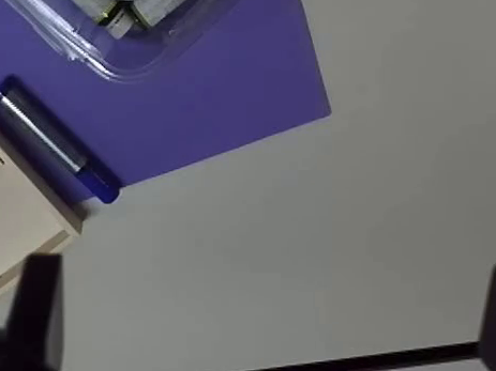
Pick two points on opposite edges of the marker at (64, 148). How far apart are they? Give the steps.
Physical size ~ 12.9 cm
Opposite edges: (0, 84), (115, 199)
Size in pixels = sqrt((115 - 0)**2 + (199 - 84)**2) = 163 px
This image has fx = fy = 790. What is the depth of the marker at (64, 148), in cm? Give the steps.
Distance = focal length * physical size / size in pixels = 790 * 12.9 / 163 = 62.5 cm
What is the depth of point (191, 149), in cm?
63.4
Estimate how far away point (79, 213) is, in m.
0.657
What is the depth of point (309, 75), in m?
0.610
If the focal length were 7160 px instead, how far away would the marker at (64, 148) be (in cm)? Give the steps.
Distance = focal length * physical size / size in pixels = 7160 * 12.9 / 163 = 566.7 cm
